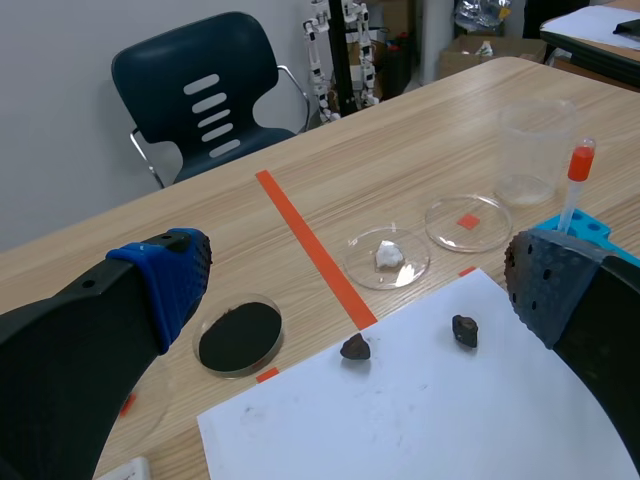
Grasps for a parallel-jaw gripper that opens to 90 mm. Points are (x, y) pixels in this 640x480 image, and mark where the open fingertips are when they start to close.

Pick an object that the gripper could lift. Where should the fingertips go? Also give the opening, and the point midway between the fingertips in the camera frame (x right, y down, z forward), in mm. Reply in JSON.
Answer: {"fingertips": [[488, 137], [580, 143]], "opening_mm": 90, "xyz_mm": [226, -115, 420]}

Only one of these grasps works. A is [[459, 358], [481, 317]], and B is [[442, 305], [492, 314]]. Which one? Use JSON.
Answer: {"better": "A", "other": "misses"}

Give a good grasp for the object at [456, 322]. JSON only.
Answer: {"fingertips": [[438, 331], [491, 340]]}

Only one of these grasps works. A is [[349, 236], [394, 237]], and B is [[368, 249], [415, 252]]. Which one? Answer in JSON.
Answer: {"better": "B", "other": "misses"}

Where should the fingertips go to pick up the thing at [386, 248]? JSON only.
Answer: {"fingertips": [[366, 259], [411, 255]]}

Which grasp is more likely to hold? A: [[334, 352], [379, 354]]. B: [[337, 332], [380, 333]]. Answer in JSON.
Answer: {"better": "A", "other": "slips"}

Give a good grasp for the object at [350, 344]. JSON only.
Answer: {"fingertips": [[329, 355], [380, 344]]}

